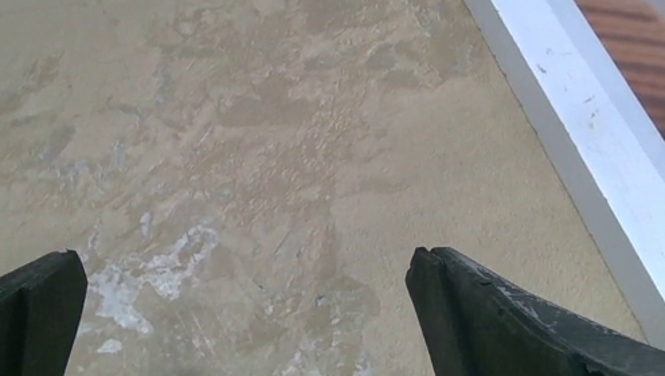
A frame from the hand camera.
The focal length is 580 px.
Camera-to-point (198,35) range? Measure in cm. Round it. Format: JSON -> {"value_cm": 26}
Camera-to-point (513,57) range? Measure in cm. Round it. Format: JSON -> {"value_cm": 23}
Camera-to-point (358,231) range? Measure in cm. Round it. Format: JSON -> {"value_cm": 21}
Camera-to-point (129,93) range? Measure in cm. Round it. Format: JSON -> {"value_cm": 24}
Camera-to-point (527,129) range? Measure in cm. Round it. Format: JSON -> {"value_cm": 23}
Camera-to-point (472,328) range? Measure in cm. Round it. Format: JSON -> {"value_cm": 12}
